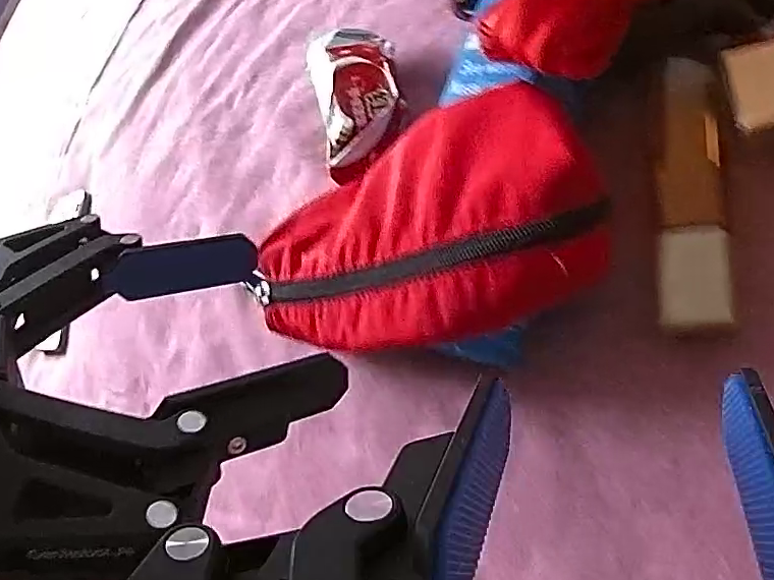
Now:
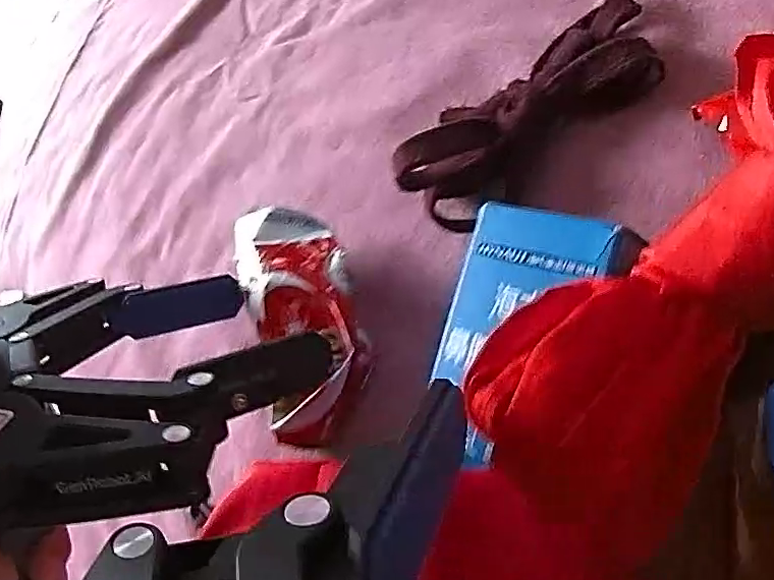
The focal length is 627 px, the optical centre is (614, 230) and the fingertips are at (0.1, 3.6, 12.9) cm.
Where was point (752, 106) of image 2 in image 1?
out of view
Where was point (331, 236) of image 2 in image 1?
[383, 39]
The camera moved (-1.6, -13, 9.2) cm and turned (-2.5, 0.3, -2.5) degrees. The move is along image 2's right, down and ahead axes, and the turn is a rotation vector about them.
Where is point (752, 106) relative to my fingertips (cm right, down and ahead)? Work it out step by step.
Same point in image 1: out of view, so can't triangulate
Estimated depth ≈ 16.9 cm
Right of the camera ≈ 3.8 cm
Down from the camera ≈ -3.5 cm
From the fingertips = (right, down, depth) - fingertips = (3.8, -3.5, 16.9) - (0.1, 3.6, 12.9) = (3.7, -7.1, 4.0) cm
Between the fingers? no
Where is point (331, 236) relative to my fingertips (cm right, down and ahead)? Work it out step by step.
Same point in image 1: (383, 39)
Lens distortion: too large to triangulate
Estimated depth ≈ 22.7 cm
Right of the camera ≈ -11.0 cm
Down from the camera ≈ 0.2 cm
From the fingertips = (right, down, depth) - fingertips = (-11.0, 0.2, 22.7) - (0.1, 3.6, 12.9) = (-11.1, -3.4, 9.8) cm
Between the fingers? no
